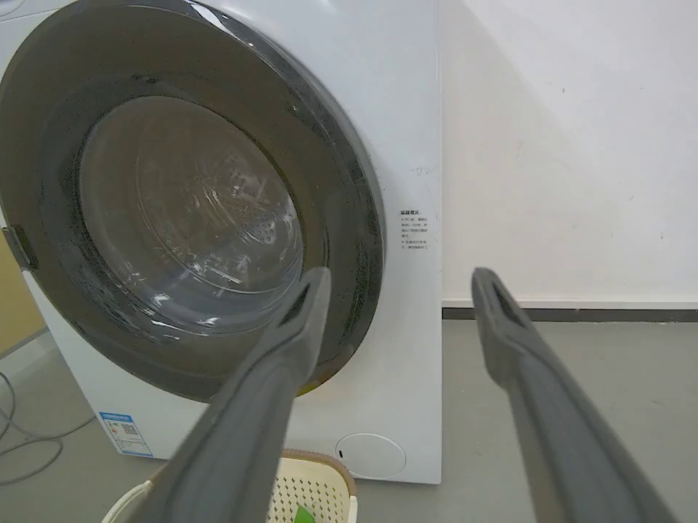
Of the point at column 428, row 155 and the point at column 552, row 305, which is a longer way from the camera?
The point at column 552, row 305.

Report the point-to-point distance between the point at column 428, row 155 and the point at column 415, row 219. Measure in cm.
6.9 cm.

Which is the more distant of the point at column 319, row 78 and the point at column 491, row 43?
The point at column 491, row 43.

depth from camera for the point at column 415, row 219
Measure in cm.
38.2 cm.

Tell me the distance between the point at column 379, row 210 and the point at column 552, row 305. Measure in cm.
78.2 cm.

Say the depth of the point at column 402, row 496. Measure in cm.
58.6 cm.

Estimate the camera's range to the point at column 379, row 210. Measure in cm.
35.3 cm.

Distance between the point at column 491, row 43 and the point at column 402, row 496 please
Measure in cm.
88.7 cm.

